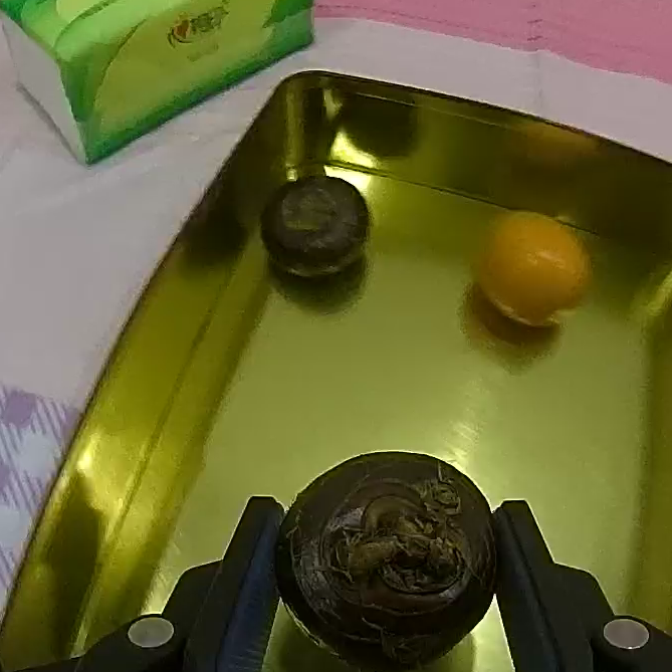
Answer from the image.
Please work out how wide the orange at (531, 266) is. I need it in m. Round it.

0.04 m

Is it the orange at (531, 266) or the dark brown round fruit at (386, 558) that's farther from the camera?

the orange

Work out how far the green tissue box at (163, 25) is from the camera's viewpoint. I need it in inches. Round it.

9 in

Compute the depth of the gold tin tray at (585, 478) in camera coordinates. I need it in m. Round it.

0.19 m

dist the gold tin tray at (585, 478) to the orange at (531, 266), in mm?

70 mm

